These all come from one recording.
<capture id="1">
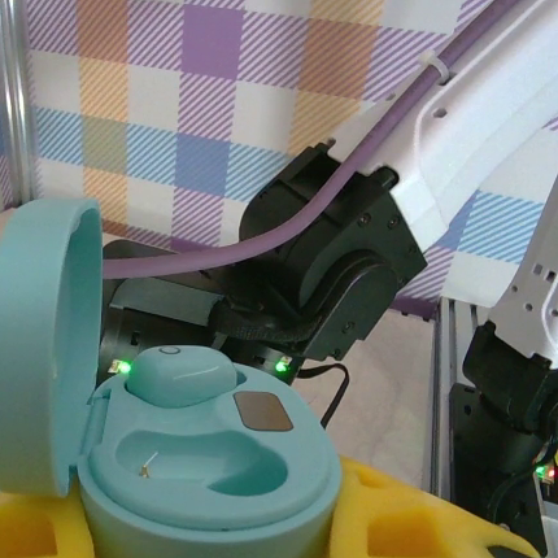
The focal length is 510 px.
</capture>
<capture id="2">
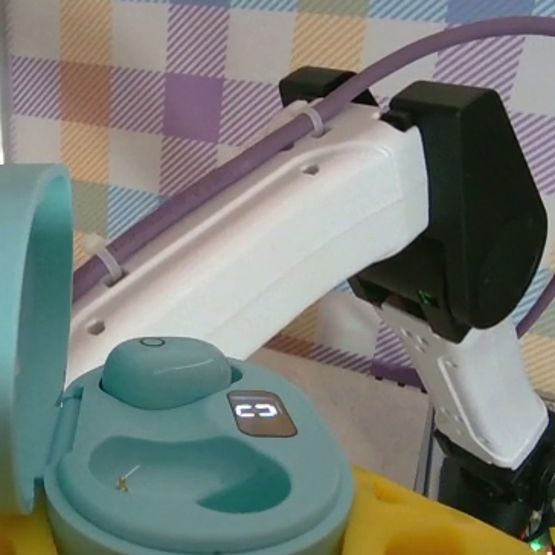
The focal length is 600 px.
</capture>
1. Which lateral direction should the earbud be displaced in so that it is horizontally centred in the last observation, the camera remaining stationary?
right
